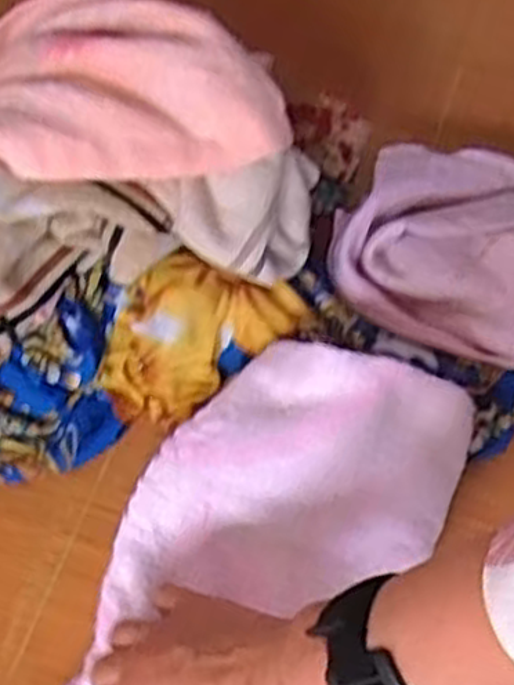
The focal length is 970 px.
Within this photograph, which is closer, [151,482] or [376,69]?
[151,482]

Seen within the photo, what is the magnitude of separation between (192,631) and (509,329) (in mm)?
277

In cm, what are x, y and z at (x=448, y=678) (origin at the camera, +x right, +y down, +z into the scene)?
(7.2, 12.5, 35.2)

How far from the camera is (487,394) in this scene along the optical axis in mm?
593

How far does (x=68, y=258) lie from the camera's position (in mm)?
584

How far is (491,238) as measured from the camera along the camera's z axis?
2.079 ft

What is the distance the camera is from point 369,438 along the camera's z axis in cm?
53.5

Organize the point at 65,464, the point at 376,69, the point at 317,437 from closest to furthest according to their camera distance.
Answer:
1. the point at 317,437
2. the point at 65,464
3. the point at 376,69

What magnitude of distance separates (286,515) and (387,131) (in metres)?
0.36

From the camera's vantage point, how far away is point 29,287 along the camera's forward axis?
56.5cm

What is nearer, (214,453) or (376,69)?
(214,453)

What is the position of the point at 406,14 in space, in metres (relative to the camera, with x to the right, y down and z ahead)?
(0.118, -0.256, 0.817)

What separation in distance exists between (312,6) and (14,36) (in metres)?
0.28

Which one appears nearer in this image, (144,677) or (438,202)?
(144,677)

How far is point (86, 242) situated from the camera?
587 mm

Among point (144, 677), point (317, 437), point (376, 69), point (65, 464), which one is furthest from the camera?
point (376, 69)

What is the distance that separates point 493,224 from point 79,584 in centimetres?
34.2

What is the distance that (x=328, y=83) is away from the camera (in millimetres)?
790

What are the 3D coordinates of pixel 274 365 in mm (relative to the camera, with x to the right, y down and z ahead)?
(10, 14, 555)

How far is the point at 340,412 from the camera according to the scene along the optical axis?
0.53 m

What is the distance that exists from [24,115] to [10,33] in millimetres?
105

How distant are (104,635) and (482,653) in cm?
22.8

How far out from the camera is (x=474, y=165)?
672 millimetres
